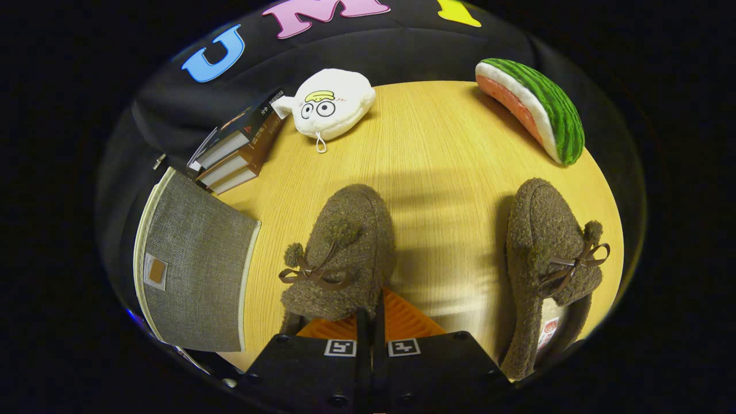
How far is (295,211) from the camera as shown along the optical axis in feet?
0.83

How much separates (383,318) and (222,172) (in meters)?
0.40

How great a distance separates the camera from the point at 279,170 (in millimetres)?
315

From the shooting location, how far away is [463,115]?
0.27m

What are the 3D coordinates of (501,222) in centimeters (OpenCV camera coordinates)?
(13.7, 1.0, 16.9)

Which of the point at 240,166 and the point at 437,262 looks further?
the point at 240,166

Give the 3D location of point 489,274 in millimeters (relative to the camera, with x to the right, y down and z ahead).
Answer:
(112, 66, 149)

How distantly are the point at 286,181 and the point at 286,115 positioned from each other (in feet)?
0.55

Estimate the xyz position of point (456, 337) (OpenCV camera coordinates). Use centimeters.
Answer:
(3.9, 6.6, 6.3)

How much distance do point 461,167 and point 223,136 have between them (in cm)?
39.5

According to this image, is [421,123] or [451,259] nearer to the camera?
[451,259]

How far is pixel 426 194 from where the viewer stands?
0.21 m

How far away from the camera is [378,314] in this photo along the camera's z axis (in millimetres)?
100

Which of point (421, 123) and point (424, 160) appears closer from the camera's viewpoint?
point (424, 160)

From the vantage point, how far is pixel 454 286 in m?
0.15

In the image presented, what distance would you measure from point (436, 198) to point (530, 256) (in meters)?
0.13

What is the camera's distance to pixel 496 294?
0.14 meters

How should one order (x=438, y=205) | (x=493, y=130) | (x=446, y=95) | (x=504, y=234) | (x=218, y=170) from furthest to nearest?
(x=446, y=95), (x=218, y=170), (x=493, y=130), (x=438, y=205), (x=504, y=234)

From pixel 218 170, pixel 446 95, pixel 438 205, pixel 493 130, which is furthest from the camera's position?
pixel 446 95

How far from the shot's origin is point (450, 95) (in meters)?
0.31

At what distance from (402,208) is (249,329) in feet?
0.95

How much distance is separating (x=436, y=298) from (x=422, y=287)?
0.02 metres

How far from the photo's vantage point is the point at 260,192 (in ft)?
0.98
